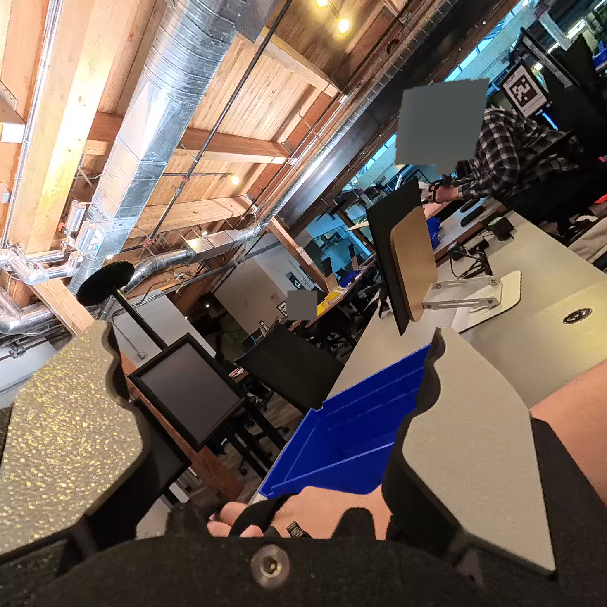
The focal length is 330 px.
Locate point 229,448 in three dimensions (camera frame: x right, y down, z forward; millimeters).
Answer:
(-1122, 2200, 4678)

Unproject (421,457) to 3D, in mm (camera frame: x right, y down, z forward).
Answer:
(25, 34, 70)

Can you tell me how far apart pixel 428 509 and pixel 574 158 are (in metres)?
2.237

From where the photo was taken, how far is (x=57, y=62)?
2.034 meters

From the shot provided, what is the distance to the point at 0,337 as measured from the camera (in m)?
2.964

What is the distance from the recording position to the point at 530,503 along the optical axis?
0.063 meters

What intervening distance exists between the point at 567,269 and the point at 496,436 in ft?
2.757

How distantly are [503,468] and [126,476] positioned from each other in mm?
77

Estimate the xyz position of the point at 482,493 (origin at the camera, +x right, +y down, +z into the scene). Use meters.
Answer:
(0.034, 0.037, 0.064)

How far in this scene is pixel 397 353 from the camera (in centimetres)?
103.0

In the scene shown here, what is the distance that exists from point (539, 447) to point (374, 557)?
5.0 centimetres

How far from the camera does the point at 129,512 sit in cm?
6.1

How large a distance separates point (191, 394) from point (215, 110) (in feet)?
14.019

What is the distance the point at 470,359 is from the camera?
10.4 centimetres

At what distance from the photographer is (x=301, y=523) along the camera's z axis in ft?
0.767

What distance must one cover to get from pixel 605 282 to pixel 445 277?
92.3 cm

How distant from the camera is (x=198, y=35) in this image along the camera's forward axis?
2.130 metres

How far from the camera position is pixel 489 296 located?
888 mm
